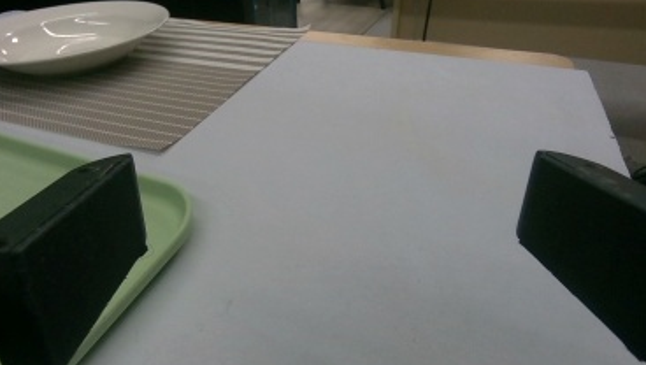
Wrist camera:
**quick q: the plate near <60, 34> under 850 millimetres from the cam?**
Yes

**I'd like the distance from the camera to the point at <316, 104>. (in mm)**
About 315 millimetres from the camera.

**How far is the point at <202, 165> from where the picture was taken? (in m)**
Its depth is about 0.249 metres.

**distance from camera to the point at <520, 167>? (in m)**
Approximately 0.244 metres.

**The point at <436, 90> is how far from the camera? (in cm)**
It's 33.3 centimetres away.

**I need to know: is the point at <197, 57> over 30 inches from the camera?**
No

